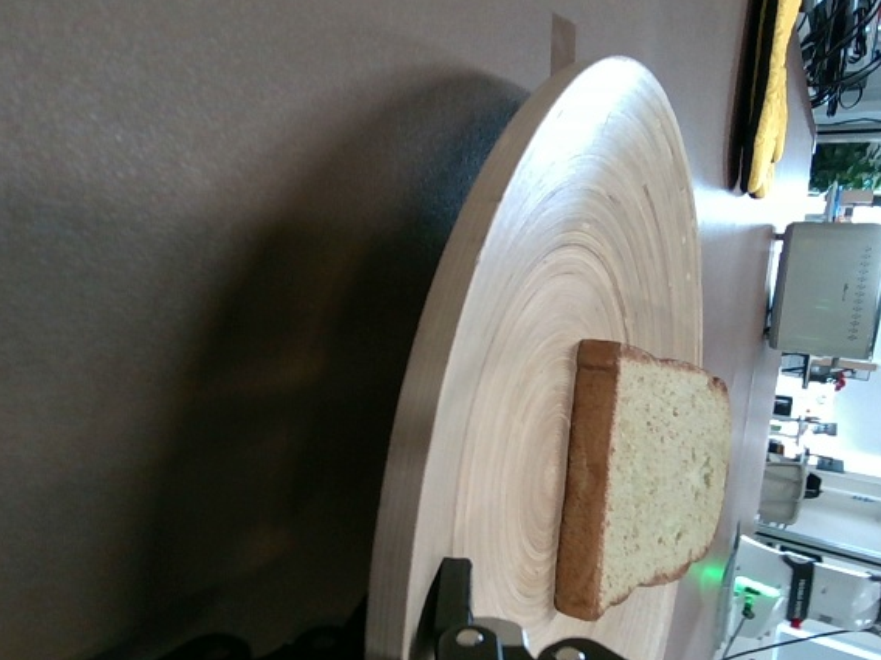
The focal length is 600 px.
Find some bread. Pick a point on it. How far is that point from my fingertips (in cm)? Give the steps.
Where the fingertips would meet: at (423, 593), depth ≈ 16.4 cm
Bread: at (650, 425), depth ≈ 26.6 cm
Ahead = object depth − fingertip depth = 26.6 − 16.4 = 10.2 cm
Right of the fingertips ≈ 9.4 cm
Down from the fingertips ≈ -3.6 cm
Straight-line distance = √(ahead² + right² + down²) = √(10.2² + 9.4² + (-3.6)²) = 14.3 cm
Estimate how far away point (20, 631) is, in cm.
9.6
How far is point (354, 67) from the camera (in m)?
0.139
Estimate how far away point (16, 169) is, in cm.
8.5
